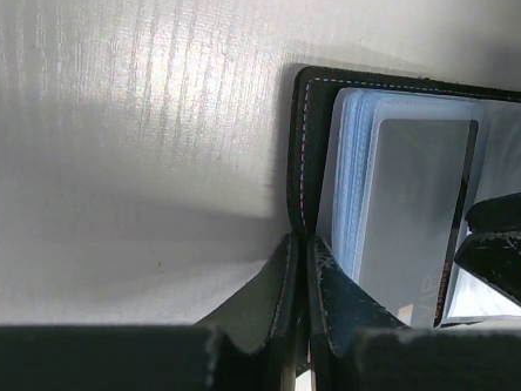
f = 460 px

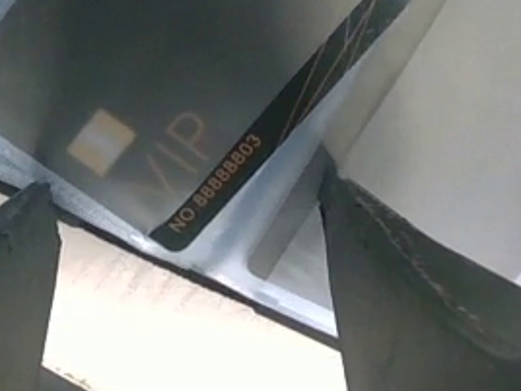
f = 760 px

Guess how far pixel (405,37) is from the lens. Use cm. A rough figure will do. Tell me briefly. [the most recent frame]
About 15 cm.
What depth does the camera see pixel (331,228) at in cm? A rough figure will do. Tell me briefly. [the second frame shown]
Looks like 15 cm.
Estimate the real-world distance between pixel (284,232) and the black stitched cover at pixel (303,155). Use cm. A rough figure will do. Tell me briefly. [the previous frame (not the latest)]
Somewhere around 3 cm.
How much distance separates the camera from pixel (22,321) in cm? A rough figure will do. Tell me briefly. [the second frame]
Depth: 12 cm.
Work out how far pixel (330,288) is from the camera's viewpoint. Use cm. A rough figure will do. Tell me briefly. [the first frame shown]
10 cm, roughly.
